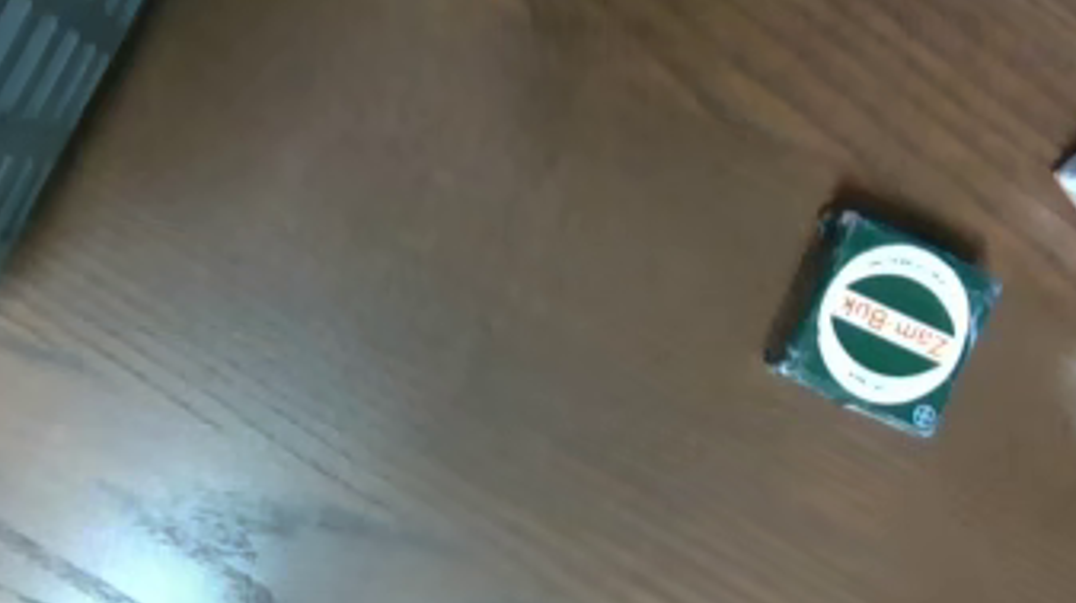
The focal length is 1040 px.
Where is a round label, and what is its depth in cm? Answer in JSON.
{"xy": [892, 311], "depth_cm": 36.2}
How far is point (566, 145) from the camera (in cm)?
37.1
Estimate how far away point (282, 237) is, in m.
0.37
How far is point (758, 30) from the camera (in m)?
0.37
